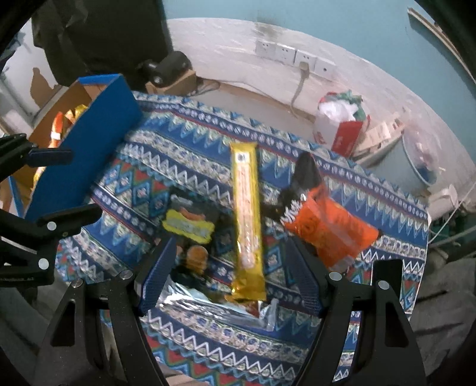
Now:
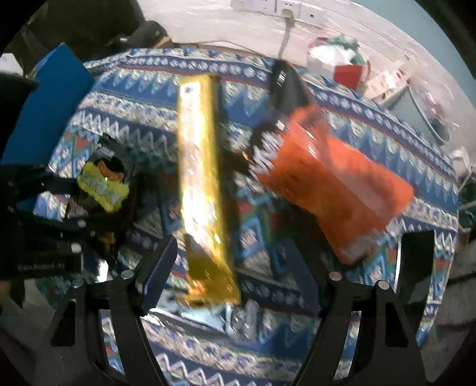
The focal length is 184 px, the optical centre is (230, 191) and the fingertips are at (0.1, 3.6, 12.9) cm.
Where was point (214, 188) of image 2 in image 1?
[259, 229]
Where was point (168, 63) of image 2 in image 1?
[218, 123]
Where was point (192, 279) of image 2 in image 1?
[236, 286]
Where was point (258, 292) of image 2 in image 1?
[276, 295]
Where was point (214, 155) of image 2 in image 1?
[258, 207]
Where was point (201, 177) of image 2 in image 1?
[251, 221]
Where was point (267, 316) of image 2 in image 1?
[281, 312]
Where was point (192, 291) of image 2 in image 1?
[235, 293]
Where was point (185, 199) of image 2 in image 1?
[240, 234]
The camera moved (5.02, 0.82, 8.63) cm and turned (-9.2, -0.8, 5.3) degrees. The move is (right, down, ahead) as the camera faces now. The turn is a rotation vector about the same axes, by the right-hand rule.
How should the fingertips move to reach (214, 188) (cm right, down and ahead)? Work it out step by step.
In image 1: (259, 229)
Lens distortion: small
Without the rotation = (259, 229) rotated by (9.2, 0.8, -5.3) degrees = (263, 196)
Shift in x = 263 - 214 = 49 px
Pixels from centre = 263 - 230 = 33 px
Depth = (focal length * move right - pixels from centre * move ahead) / shift = (184 * 5.02 - 33 * 8.63) / 49 = (923.68 - 284.79) / 49 = 638.89 / 49 = 13.0 cm
Right of the camera = (x - centre x) * depth / focal length = (214 - 230) * 13.0 / 184 = -1.1 cm
Down from the camera = (y - centre y) * depth / focal length = (188 - 191) * 13.0 / 184 = -0.2 cm
From the fingertips = (right, down, depth) - fingertips = (-1.1, -0.2, 13.0) - (0.1, 3.6, 12.9) = (-1.2, -3.8, 0.1) cm
Between the fingers? no
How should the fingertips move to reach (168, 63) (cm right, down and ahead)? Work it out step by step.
In image 1: (218, 123)
Lens distortion: too large to triangulate
Depth by eye ~ 18.3 cm
Right of the camera ~ -7.9 cm
Down from the camera ~ -16.5 cm
From the fingertips = (right, down, depth) - fingertips = (-7.9, -16.5, 18.3) - (0.1, 3.6, 12.9) = (-8.0, -20.1, 5.4) cm
Between the fingers? no
